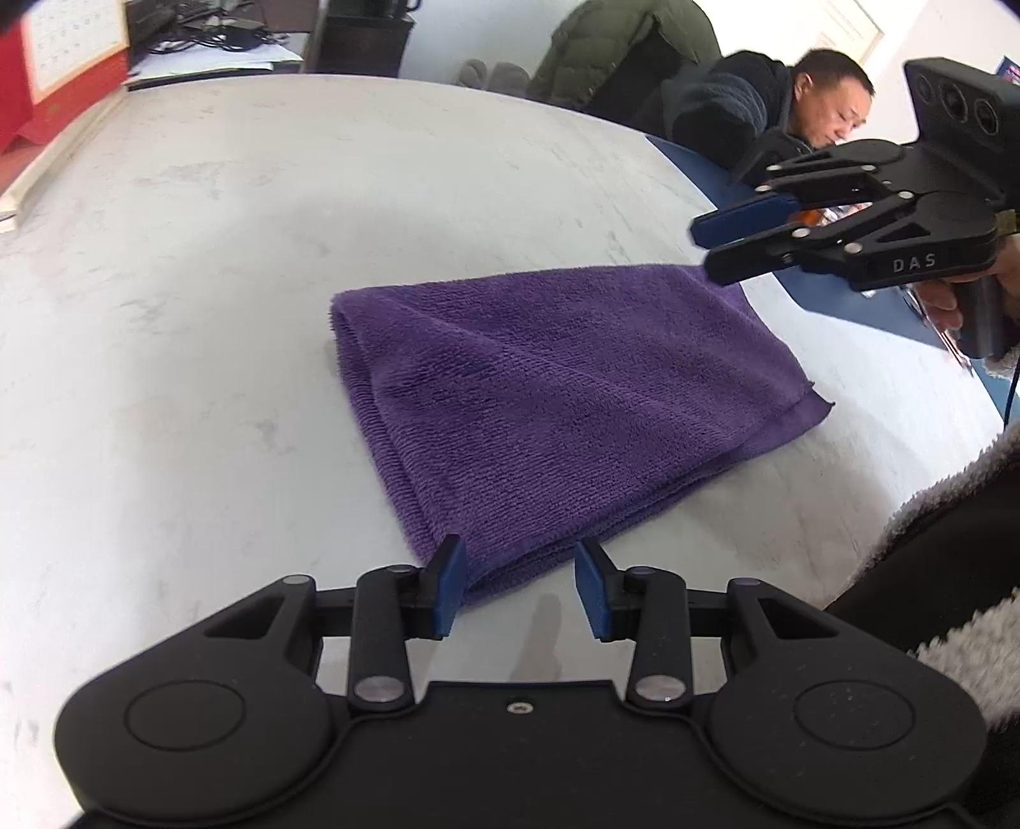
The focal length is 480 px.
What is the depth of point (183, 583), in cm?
13.4
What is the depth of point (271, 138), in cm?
29.9
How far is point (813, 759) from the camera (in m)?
0.039
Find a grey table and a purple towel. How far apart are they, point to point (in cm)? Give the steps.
Grey table: at (255, 256), depth ≈ 22.5 cm
Purple towel: at (549, 409), depth ≈ 20.8 cm
Difference in the image plane ≈ 18.5 cm
Depth difference = 22.5 - 20.8 = 1.7 cm
Total distance = √(difference in the image plane² + depth difference²) = √(18.5² + 1.7²) = 18.6 cm
